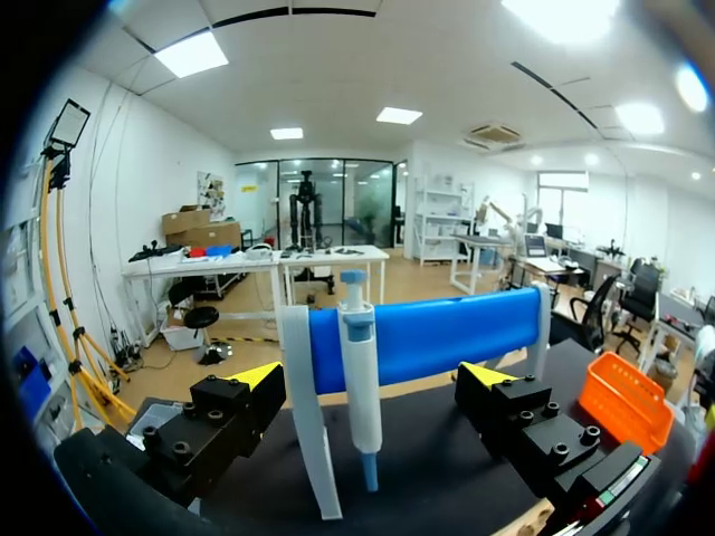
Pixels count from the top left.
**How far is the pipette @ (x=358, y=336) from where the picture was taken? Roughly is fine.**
15 cm.

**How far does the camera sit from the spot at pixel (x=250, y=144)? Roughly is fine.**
415 cm.

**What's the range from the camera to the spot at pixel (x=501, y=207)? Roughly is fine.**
235 cm.

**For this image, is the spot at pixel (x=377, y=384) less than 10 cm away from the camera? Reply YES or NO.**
NO.

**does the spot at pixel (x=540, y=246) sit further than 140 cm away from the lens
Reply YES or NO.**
YES.

